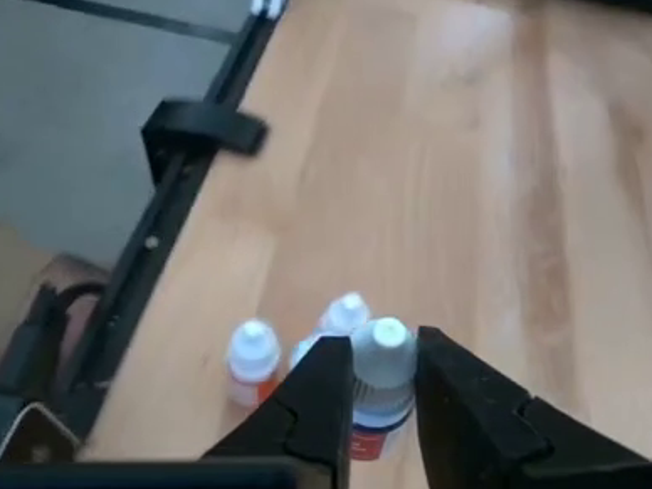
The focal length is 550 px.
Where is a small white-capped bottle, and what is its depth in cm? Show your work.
Position in the image: (252, 357)
Opposite edges: (227, 362), (278, 362)
Size in the image = 278 - 227 = 51 px
Real size ~ 1.7 cm
Depth = focal length * real size / size in the image = 550 * 1.7 / 51 = 18.3 cm
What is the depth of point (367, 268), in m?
0.251
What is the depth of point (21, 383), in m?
0.163
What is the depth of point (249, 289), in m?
0.237
